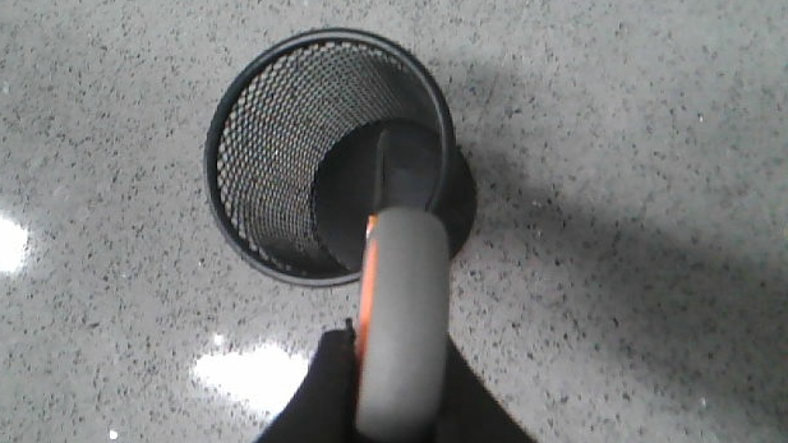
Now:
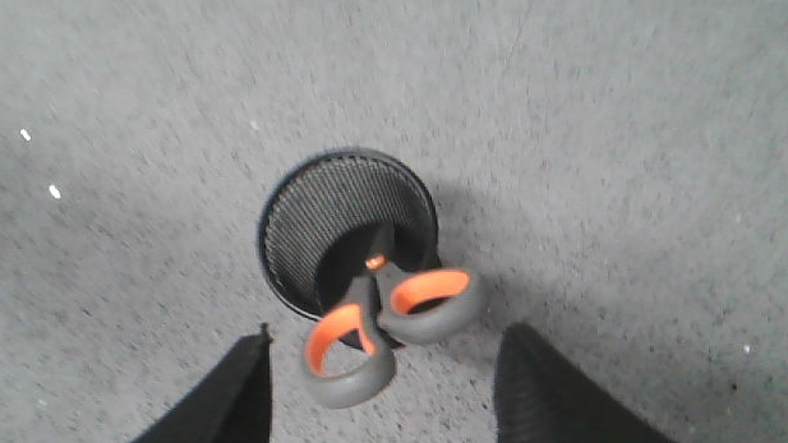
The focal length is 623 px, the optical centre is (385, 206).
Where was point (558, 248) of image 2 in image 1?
[637, 147]
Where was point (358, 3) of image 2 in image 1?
out of view
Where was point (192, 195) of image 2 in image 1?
[162, 89]
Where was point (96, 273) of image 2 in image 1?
[59, 189]
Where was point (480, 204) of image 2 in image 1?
[530, 89]
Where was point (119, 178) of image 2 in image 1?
[76, 69]
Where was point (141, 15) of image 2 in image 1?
out of view
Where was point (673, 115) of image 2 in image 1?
out of view
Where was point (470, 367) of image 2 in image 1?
[513, 306]
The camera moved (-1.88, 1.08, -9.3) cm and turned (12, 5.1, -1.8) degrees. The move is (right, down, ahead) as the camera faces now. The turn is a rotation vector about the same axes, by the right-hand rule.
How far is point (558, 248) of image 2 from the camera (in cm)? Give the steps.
In image 1: (637, 147)
Lens distortion: small
With the camera's turn undone = (637, 147) rotated by (-12, -5.1, 1.8) degrees = (575, 285)
Shift in y = 285 - 248 = 37 px
Pixels from centre = 285 - 206 = 79 px
Depth = (focal length * move down - pixels from centre * move ahead) / shift = (623 * 1.08 - 79 * (-9.3)) / 37 = (672.84 - (-734.7)) / 37 = 1407.54 / 37 = 38.0 cm
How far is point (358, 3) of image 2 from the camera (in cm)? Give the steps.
In image 1: out of view, so can't triangulate
Depth by eye: about 47.3 cm
